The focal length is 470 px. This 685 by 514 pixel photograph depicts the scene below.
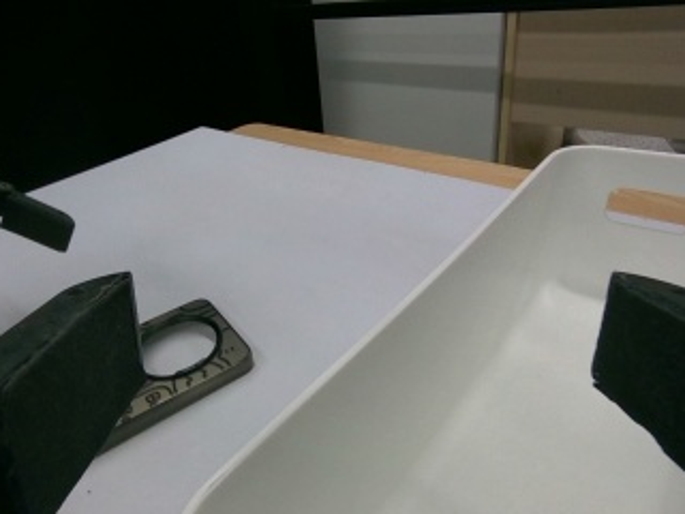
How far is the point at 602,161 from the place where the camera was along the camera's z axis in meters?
0.259

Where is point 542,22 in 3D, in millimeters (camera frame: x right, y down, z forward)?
(528, -620, 1242)

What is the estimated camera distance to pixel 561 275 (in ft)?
0.971

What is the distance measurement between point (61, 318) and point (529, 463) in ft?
0.660

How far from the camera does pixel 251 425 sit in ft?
0.786

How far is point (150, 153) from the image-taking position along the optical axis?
2.134 ft

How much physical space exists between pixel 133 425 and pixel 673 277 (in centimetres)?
30.4

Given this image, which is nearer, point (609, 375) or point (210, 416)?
point (609, 375)

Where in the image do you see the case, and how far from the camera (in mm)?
(183,363), 283 mm

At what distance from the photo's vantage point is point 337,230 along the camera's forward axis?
1.323ft

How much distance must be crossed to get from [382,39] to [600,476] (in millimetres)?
1581

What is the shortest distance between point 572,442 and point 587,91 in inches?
51.14

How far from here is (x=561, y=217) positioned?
0.916 ft

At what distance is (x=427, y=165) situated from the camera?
21.66 inches

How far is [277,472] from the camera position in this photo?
0.425ft

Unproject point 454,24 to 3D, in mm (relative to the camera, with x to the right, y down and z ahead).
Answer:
(333, -692, 1391)

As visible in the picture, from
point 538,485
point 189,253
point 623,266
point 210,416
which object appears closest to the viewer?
point 538,485

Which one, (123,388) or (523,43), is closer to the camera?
(123,388)
